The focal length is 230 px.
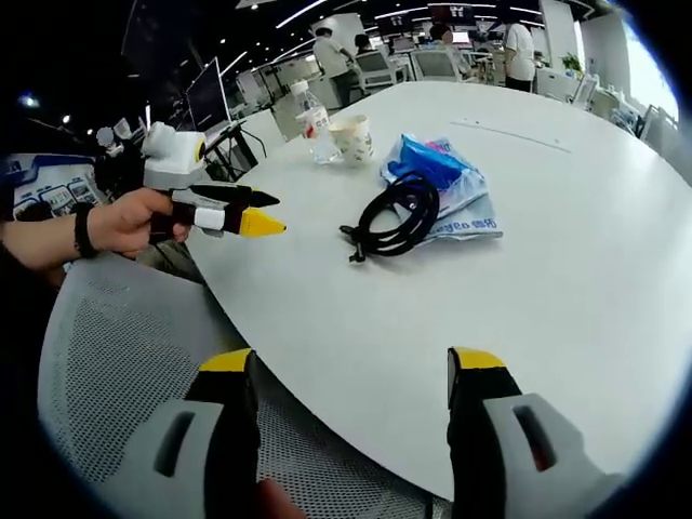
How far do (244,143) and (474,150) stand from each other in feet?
2.668

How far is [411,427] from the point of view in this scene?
5.07 inches

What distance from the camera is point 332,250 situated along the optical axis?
0.269 meters

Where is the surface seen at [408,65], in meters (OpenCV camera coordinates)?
(0.797, -2.594, 2.248)

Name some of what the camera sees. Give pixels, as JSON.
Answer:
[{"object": "white tabletop", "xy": [562, 270]}]

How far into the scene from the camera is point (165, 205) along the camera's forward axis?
179 mm

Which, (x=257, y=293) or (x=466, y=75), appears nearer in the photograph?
(x=257, y=293)

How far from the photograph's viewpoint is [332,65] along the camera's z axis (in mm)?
2410

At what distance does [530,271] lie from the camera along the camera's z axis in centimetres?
17.2

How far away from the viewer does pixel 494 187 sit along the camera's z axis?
0.258 metres

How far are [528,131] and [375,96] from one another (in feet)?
2.058

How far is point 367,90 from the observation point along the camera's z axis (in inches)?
95.43

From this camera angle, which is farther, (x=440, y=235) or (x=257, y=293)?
(x=257, y=293)

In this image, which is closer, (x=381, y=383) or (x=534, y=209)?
(x=381, y=383)

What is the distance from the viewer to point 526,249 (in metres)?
0.188

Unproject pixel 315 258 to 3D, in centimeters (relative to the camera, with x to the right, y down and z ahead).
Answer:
(-4.1, 0.5, 27.0)

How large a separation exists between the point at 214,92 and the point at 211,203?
608mm

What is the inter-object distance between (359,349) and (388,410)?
0.059m
